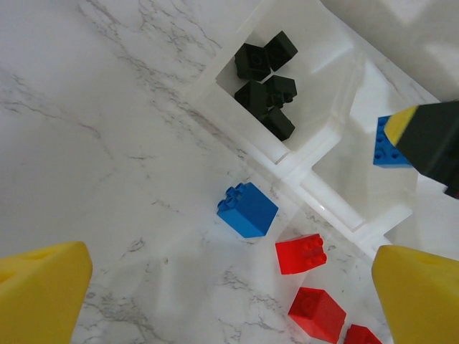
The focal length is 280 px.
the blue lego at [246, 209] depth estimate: 241 millimeters.
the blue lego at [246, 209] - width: 50 millimeters.
